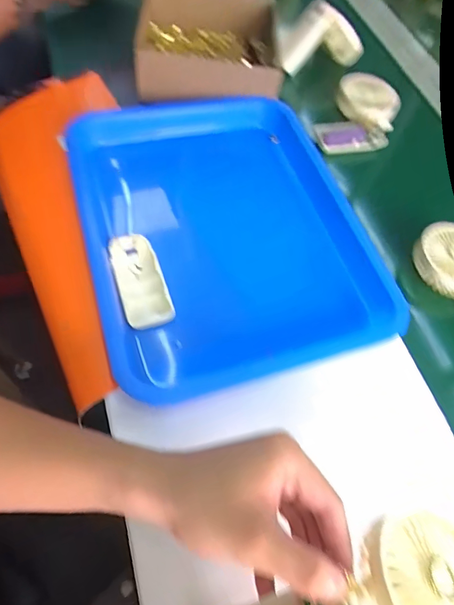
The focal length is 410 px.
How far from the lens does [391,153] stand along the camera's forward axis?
1.29m

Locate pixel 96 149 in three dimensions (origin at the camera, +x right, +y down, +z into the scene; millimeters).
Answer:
(-167, -196, 525)

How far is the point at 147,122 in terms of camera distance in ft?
1.76

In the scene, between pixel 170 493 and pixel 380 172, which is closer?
pixel 170 493

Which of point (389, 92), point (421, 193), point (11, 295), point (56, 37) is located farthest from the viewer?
point (421, 193)

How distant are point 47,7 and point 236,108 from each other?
358mm

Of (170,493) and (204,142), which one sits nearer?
(170,493)

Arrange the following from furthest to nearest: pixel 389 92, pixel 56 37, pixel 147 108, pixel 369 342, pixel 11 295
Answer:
pixel 11 295 > pixel 56 37 > pixel 389 92 > pixel 147 108 > pixel 369 342

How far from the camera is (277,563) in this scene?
0.21 metres

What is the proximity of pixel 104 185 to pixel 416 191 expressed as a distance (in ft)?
3.65

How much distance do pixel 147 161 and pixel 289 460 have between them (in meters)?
0.45

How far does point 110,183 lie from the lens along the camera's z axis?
0.56 meters

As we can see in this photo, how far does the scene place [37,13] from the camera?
637 mm

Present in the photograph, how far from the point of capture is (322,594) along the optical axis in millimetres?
222

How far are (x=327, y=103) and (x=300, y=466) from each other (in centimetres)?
75.5

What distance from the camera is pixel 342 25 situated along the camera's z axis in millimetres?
640

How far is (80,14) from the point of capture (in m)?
0.67

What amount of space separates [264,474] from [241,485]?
0.60 inches

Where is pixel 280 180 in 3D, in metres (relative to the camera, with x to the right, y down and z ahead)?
(0.080, -0.183, 0.616)

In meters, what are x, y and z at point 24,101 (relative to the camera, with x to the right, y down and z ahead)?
(-0.276, -0.274, 0.560)

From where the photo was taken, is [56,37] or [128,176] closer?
[128,176]

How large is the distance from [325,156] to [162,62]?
259 millimetres

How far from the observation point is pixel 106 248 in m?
0.44
